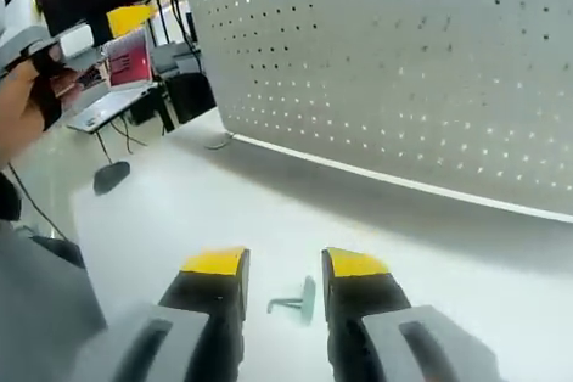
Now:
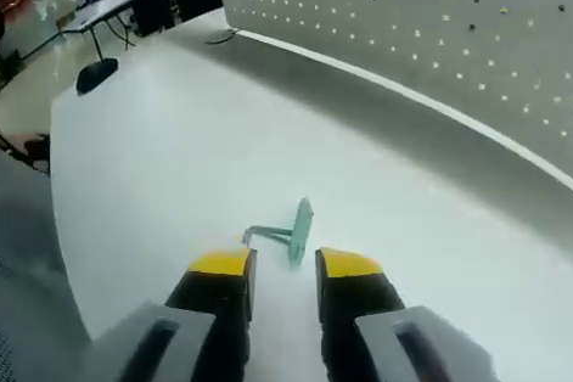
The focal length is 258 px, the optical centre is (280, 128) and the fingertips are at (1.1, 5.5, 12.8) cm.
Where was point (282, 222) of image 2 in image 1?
[293, 293]
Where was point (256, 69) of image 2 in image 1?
[255, 173]
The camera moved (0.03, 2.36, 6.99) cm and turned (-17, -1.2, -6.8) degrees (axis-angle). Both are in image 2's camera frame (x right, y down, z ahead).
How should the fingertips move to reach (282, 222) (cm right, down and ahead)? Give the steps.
Match in image 1: (293, 293)
Lens distortion: too large to triangulate
Estimated depth ≈ 17.3 cm
Right of the camera ≈ 0.1 cm
Down from the camera ≈ 6.6 cm
From the fingertips = (right, down, depth) - fingertips = (0.1, 6.6, 17.3) - (1.1, 5.5, 12.8) = (-1.0, 1.1, 4.5) cm
Between the fingers? no
